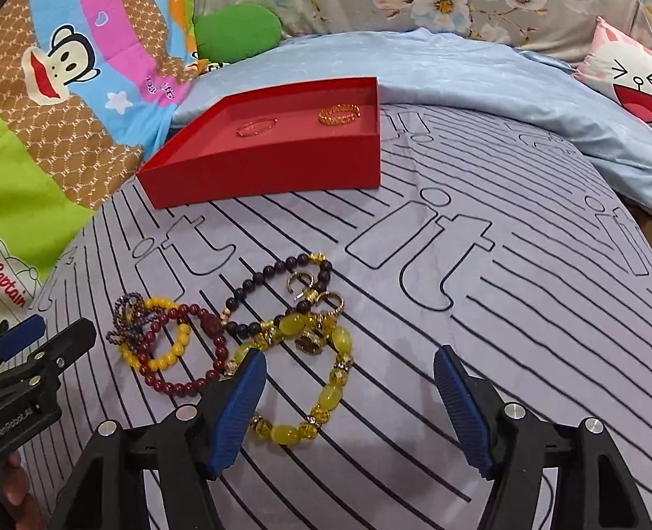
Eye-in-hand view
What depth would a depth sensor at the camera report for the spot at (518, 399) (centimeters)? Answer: 11.4 centimeters.
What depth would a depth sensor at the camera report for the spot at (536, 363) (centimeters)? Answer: 12.4 centimeters.
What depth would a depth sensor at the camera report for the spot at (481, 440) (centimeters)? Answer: 6.1 centimeters.
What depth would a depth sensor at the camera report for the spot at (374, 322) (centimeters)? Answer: 16.0 centimeters.
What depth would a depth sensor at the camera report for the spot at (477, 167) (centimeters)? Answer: 25.2 centimeters.
